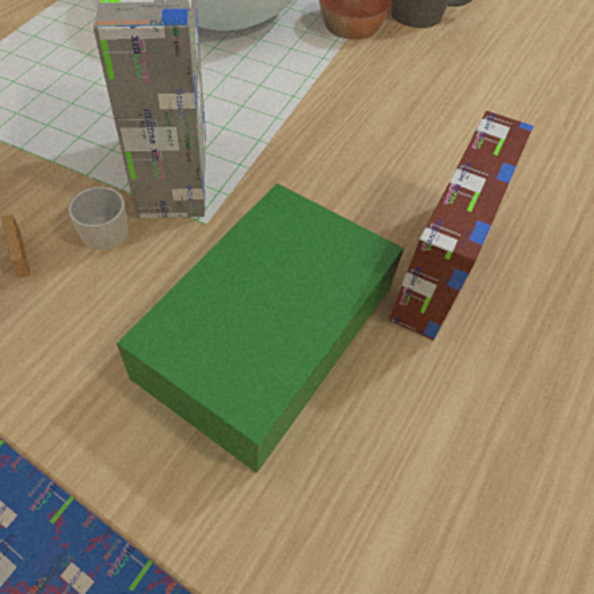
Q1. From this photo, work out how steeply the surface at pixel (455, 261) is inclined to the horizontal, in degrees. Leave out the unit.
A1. 89

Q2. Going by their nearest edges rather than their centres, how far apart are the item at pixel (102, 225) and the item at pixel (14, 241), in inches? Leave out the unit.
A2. 2

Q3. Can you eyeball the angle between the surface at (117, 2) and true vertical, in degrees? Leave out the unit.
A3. 90

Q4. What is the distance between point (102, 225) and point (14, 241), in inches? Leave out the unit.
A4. 3

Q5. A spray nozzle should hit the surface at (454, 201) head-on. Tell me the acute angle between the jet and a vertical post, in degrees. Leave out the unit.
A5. 0

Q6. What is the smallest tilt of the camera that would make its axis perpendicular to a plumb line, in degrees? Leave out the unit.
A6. 56

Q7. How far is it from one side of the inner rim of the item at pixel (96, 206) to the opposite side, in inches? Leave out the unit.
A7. 2

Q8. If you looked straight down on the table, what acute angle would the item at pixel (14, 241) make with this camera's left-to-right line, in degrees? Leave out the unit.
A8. 65

